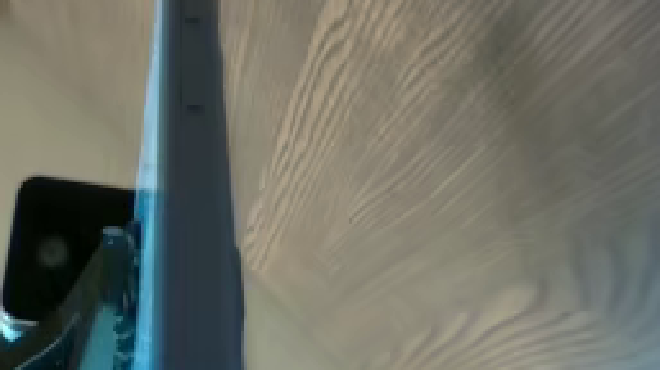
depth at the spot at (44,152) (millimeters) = 894
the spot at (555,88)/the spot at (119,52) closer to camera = spot at (555,88)
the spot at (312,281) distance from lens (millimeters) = 726
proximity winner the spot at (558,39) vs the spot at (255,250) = spot at (558,39)
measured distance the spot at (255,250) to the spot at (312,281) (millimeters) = 103
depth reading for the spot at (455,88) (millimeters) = 374
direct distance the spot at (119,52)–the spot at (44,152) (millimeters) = 233
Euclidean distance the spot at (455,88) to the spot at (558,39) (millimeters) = 69
